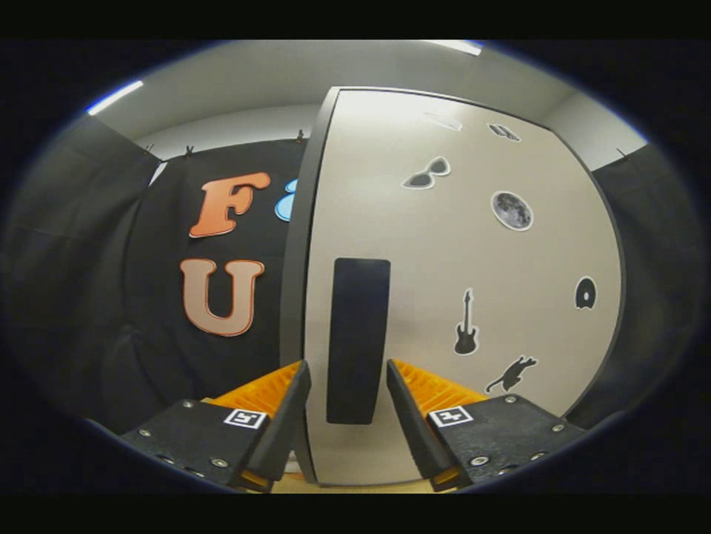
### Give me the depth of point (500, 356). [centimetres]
15.7 cm.

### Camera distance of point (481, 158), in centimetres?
19.0 cm.

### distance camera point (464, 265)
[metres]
0.168 m.

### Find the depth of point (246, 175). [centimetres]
75.8 cm.

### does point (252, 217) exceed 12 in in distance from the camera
Yep.

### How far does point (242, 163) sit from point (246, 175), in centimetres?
8.5 cm.

